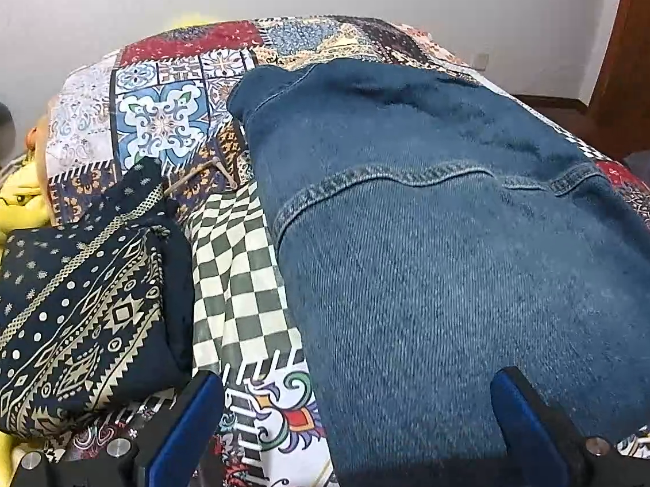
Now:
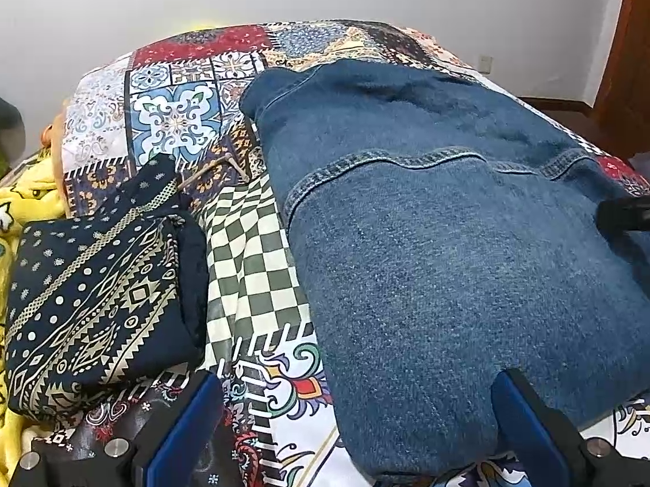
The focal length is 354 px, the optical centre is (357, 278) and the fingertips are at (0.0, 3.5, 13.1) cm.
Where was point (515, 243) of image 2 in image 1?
[527, 279]
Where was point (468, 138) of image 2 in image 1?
[473, 147]
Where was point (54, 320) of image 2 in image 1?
[38, 337]
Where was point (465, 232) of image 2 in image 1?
[475, 267]
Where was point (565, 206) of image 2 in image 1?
[576, 229]
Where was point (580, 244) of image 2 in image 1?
[592, 275]
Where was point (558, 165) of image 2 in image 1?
[567, 179]
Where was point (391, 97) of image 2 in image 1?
[389, 100]
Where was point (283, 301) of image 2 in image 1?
[272, 325]
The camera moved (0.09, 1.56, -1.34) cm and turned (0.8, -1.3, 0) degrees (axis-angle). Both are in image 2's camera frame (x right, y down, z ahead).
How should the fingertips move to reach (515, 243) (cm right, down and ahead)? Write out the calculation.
Match in image 1: (527, 279)
Lens distortion: noticeable, but triangulation still works here
With the camera's turn undone = (527, 279) rotated by (-0.8, 1.3, 0) degrees = (537, 284)
Shift in y = 284 − 243 = 41 px
Pixels from centre = 284 − 278 = 6 px
Depth = (focal length × move down − pixels from centre × move ahead) / shift = (354 × 1.56 − 6 × (-1.34)) / 41 = (552.24 − (-8.04)) / 41 = 560.28 / 41 = 13.7 cm
Right of the camera ≈ 6.6 cm
Down from the camera ≈ -1.5 cm
Offset = (right, down, depth) − fingertips = (6.6, -1.5, 13.7) − (0.0, 3.5, 13.1) = (6.6, -5.0, 0.6) cm
Between the fingers? no
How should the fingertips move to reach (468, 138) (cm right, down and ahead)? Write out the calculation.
Match in image 1: (473, 147)
Lens distortion: too large to triangulate
Depth by eye ≈ 21.8 cm
Right of the camera ≈ 7.5 cm
Down from the camera ≈ -9.5 cm
Offset = (right, down, depth) − fingertips = (7.5, -9.5, 21.8) − (0.0, 3.5, 13.1) = (7.5, -13.0, 8.7) cm
Between the fingers? no
